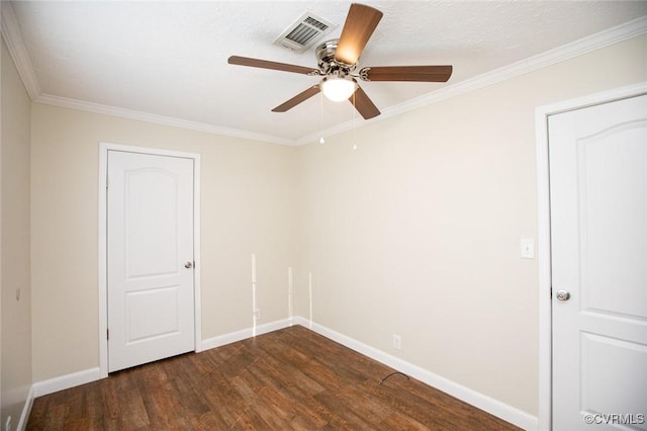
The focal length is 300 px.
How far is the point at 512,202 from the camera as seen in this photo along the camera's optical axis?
2.14m

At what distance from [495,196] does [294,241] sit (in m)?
2.61

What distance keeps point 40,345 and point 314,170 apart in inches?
123

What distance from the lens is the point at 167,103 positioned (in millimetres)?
2740

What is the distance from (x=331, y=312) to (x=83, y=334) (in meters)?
2.44

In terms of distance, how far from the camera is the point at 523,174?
208 cm

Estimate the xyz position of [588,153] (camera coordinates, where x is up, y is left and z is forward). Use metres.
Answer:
(0.38, -1.61, 1.83)

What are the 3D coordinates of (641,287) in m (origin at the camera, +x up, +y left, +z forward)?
(-0.40, -1.76, 1.67)

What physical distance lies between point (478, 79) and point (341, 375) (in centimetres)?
274

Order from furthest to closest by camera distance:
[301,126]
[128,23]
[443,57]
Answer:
[301,126] → [443,57] → [128,23]

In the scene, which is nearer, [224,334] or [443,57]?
[443,57]

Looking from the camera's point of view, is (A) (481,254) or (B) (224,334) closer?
(A) (481,254)

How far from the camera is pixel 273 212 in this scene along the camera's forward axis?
13.0 feet

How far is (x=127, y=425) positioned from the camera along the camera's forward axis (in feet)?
7.03

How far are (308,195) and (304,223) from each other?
1.23 ft

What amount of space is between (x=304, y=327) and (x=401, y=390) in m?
1.73

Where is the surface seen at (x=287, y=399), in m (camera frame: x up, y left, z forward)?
(-1.49, 0.29, 2.44)

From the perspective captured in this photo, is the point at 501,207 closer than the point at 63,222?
Yes

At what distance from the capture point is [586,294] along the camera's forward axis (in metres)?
1.85

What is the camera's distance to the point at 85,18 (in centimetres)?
156

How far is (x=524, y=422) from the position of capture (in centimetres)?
205

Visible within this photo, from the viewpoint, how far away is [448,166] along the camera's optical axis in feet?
8.20

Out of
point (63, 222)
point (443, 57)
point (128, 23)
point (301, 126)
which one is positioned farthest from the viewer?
point (301, 126)
